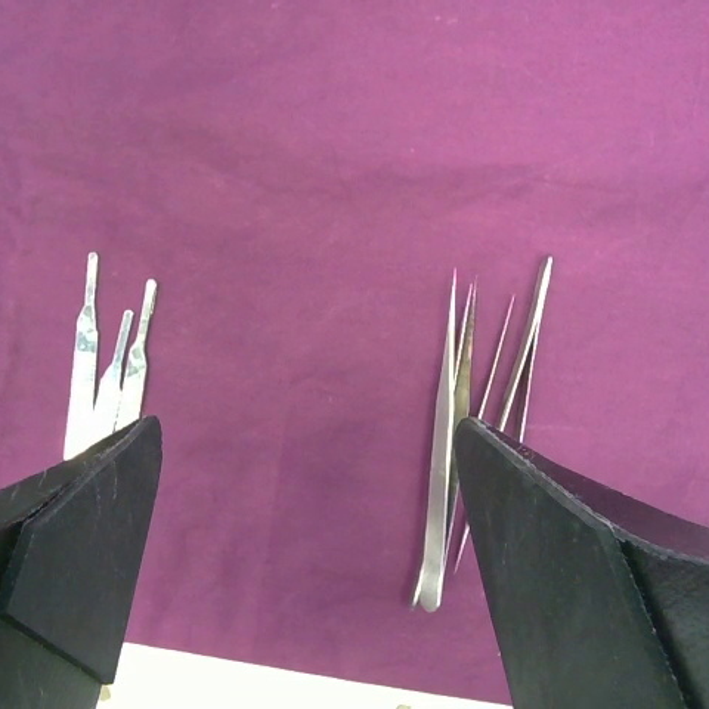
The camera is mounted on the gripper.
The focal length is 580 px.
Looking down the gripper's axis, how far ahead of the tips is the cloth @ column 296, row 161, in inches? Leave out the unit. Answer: 5
